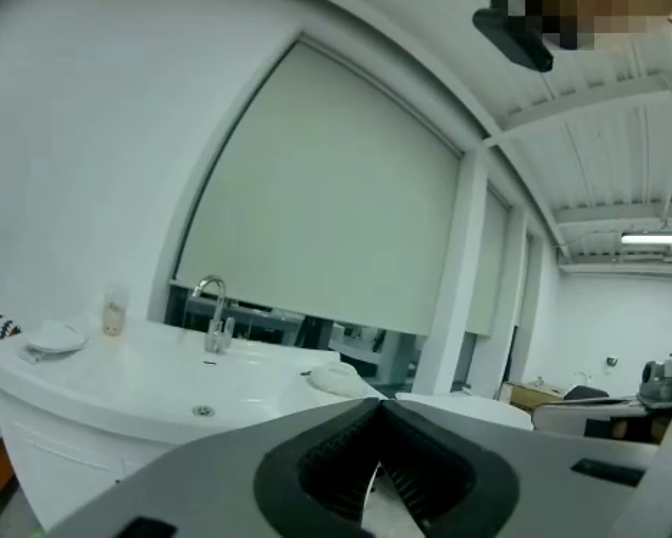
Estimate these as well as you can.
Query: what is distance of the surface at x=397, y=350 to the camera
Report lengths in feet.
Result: 5.6 feet
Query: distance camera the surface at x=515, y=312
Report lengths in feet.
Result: 5.7 feet
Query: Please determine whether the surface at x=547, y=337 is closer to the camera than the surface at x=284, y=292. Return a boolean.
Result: False
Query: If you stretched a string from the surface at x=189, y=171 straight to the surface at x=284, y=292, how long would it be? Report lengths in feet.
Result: 2.1 feet
